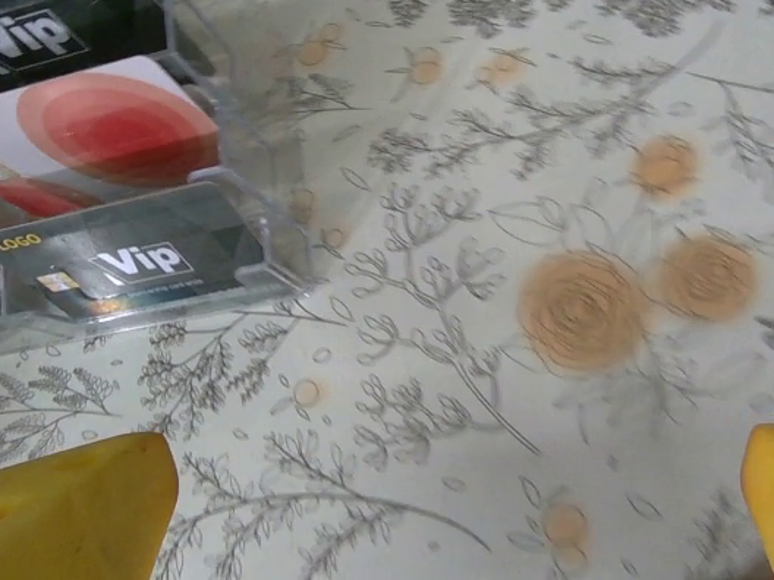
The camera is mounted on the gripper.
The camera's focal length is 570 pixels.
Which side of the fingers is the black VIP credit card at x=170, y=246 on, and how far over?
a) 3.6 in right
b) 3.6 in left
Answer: b
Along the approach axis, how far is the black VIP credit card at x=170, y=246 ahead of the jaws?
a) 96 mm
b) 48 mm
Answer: a
